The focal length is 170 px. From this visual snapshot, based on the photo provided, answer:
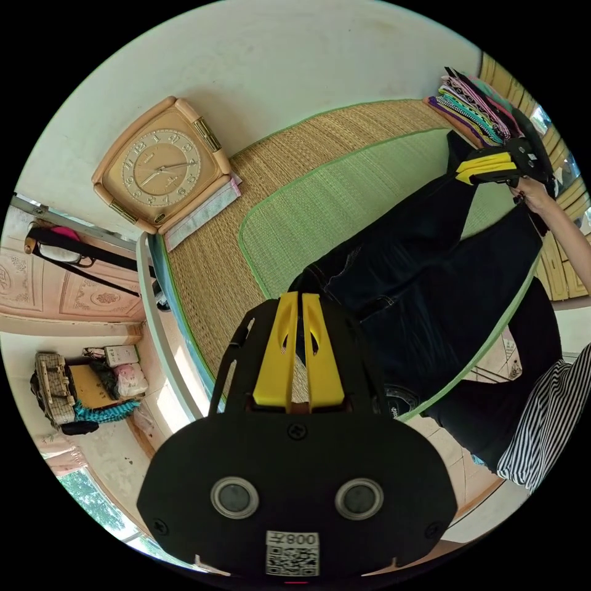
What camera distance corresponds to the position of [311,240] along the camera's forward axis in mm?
434

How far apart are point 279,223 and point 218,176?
11.59 inches

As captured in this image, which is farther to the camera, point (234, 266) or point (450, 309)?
point (234, 266)

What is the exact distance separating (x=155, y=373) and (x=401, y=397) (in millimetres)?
1854

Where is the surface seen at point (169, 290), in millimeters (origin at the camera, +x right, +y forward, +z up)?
(-443, 499, 36)

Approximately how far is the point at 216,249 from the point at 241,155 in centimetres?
39.2

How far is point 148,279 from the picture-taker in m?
0.434

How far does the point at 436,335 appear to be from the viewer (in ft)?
1.103

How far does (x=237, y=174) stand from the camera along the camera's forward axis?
489 mm

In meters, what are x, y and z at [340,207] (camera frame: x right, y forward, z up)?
(0.116, 0.426, 0.255)

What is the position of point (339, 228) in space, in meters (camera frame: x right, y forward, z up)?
(0.108, 0.424, 0.192)

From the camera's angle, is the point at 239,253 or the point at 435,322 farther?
the point at 239,253

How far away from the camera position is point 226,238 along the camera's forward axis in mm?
478

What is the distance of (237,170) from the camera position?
491 mm

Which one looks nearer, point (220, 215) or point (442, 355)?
point (442, 355)

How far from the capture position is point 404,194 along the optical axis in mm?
396

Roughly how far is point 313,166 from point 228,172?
27.8 cm

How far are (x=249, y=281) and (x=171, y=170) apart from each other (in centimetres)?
45.4

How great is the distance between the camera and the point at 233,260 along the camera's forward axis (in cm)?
46.9

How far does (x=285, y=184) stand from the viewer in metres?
0.456

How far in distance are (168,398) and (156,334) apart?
1.360 metres
